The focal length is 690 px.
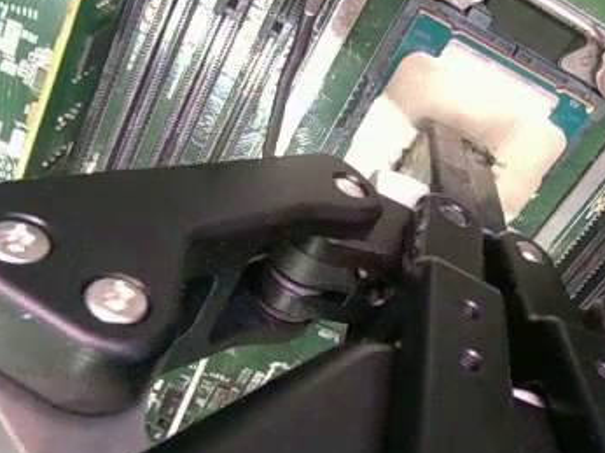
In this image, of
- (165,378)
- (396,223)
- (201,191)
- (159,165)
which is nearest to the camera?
(201,191)

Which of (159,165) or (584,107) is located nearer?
(584,107)

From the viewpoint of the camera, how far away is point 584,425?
0.081 metres

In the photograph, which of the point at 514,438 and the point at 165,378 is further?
the point at 165,378

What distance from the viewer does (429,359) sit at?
7.7cm

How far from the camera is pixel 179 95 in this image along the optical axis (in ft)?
0.531

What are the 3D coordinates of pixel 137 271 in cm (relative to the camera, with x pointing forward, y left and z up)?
(7.7, 1.7, -0.5)

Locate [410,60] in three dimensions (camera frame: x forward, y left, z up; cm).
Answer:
(14.4, -2.3, 3.5)

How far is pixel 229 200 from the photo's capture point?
9.5cm

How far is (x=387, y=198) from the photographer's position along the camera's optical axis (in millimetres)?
126

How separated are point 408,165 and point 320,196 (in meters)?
0.054

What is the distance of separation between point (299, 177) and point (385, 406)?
0.043 m

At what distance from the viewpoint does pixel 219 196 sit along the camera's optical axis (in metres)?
0.095

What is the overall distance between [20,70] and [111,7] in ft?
0.124

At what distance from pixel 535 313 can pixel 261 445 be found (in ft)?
0.179

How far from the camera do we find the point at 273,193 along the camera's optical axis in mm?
102

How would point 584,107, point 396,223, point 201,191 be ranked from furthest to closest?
point 584,107 → point 396,223 → point 201,191

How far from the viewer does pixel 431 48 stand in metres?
0.144

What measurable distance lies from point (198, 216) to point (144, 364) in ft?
0.080

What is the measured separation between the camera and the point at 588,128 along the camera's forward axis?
0.154 meters

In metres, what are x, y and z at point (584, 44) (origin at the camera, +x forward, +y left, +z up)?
(0.142, -0.061, 0.040)

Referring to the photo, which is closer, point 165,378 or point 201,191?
point 201,191
